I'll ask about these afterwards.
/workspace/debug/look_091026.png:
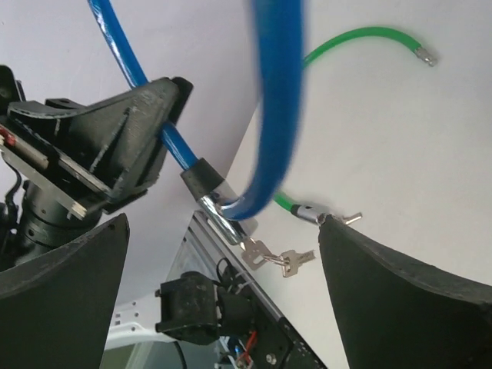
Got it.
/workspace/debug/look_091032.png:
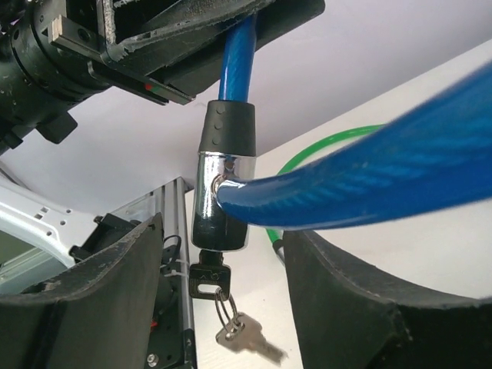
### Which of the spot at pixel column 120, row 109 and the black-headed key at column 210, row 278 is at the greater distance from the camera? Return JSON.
{"answer": "spot at pixel column 120, row 109"}

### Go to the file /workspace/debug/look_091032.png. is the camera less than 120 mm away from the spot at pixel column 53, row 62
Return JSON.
{"answer": false}

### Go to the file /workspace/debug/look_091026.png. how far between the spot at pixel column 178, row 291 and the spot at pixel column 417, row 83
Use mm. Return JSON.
{"answer_mm": 397}

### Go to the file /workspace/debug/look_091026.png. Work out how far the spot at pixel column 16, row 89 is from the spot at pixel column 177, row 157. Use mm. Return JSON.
{"answer_mm": 160}

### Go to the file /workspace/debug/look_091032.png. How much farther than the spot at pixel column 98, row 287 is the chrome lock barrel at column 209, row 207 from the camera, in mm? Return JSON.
{"answer_mm": 48}

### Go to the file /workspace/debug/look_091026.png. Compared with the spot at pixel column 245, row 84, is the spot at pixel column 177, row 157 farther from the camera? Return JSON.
{"answer": false}

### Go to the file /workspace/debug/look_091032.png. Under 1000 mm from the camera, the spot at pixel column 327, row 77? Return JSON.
{"answer": true}

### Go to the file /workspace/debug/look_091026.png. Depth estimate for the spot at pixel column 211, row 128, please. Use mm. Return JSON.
{"answer_mm": 726}

